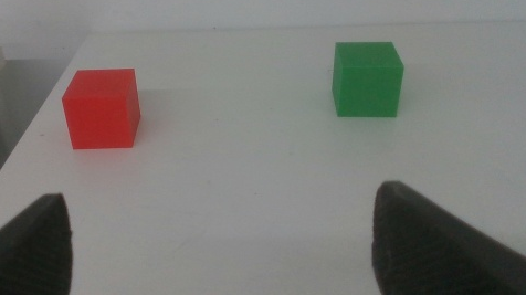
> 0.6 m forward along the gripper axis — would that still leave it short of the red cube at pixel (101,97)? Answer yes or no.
No
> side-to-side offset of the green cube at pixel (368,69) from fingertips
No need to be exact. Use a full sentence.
I need to move sideways to line up with the green cube at pixel (368,69), and the move is 0.14 m to the right.
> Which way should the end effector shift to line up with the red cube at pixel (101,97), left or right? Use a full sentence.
Aligning the TCP with the red cube at pixel (101,97) requires a shift to the left.
